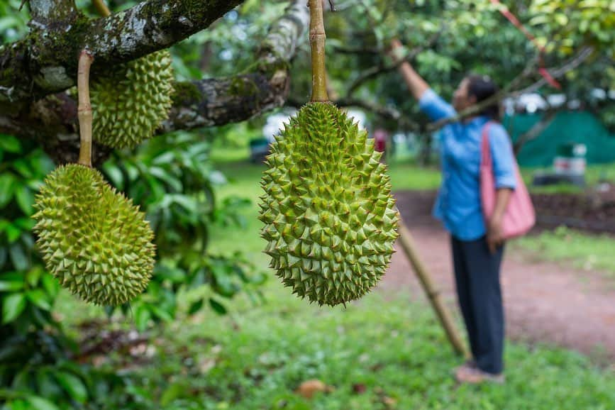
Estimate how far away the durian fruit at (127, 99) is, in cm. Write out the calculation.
Edges: (132, 60), (132, 147)
Actual size ≈ 18.3 cm
Size in pixels = 147 − 60 = 87 px
Focal length ≈ 590 px
Distance from the camera = focal length × actual size ÷ size in pixels = 590 × 18.3 ÷ 87 = 124.1 cm
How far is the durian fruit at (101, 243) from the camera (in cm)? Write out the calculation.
Edges: (93, 168), (94, 304)
Actual size ≈ 26.5 cm
Size in pixels = √((94 − 93)² + (304 − 168)²) = 136 px
Distance from the camera = focal length × actual size ÷ size in pixels = 590 × 26.5 ÷ 136 = 115.0 cm
